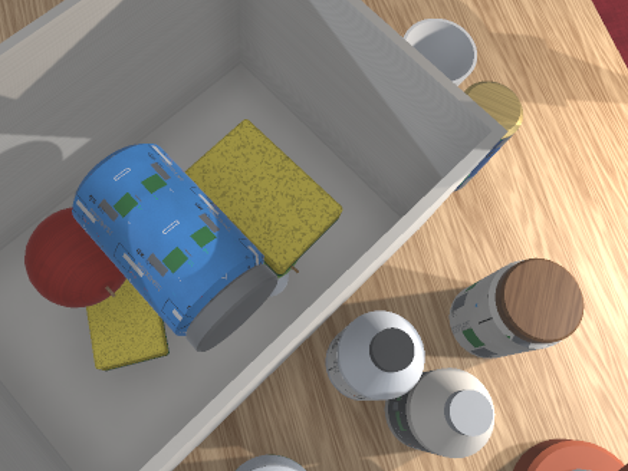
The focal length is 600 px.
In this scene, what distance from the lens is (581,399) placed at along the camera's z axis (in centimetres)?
56.2

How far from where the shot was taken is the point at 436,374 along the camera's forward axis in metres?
0.458

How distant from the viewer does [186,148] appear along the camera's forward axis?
0.590 meters

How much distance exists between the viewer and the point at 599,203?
618mm

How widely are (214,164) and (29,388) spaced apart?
10.22 inches

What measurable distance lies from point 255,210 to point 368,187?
0.585 ft

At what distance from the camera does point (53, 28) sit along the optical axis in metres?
0.381

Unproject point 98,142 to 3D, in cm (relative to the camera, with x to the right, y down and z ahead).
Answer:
(-19.4, -8.4, 53.1)

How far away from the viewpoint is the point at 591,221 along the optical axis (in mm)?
611

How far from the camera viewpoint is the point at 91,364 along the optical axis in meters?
0.528

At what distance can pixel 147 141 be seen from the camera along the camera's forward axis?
58.9cm

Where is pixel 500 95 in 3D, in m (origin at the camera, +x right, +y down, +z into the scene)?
(0.152, -0.115, 0.488)

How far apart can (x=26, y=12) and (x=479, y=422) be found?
1.938 feet

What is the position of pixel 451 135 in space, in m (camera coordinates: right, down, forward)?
(0.097, -0.070, 0.420)

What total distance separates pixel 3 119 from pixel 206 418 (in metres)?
0.258

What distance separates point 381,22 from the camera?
0.396m
